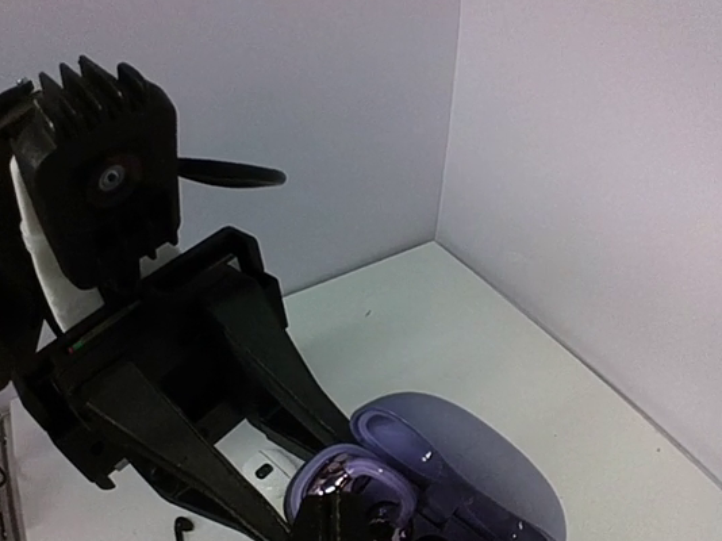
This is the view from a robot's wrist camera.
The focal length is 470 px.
- How far are pixel (529, 19) and pixel (65, 521) from each other? (Unit: mm) Return JSON.
- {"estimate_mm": 781}
- Give me the difference in range between pixel (65, 521) and pixel (152, 118), the first being farther. (Unit: mm) Return JSON.
- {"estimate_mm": 283}
- Quick one: pixel (402, 271) or pixel (529, 19), which is farther out from the camera? Return JSON.
- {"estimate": "pixel (402, 271)"}
- For this image, determine the depth of pixel (530, 315). (Unit: mm) Return JSON.
- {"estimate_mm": 676}
- Which one is closer to the lens, pixel (484, 349) or pixel (42, 452), in this image? Return JSON.
- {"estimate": "pixel (42, 452)"}
- what is distance between pixel (530, 315) and pixel (42, 452)
(Unit: mm) Return JSON.
- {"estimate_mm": 696}
